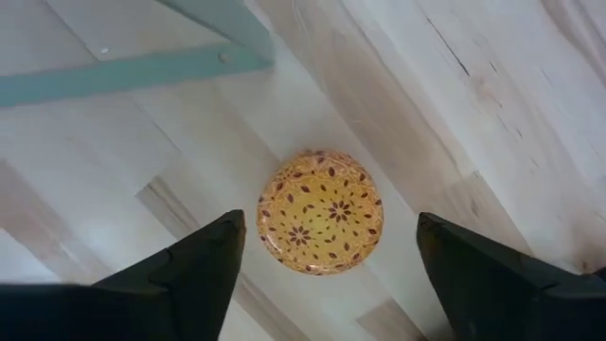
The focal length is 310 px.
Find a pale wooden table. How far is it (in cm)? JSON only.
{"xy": [492, 105], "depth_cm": 16.9}
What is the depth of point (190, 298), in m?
0.067
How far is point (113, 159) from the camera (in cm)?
19.0
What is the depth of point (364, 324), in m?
0.214
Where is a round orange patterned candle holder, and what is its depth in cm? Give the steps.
Location: (321, 213)
Edge pixels: (257, 212), (383, 212)
Apparent span = 383 - 257 = 126 px
Real span ≈ 6.2 cm
Distance from the camera = focal length × real span / apparent span = 310 × 6.2 / 126 = 15.3 cm
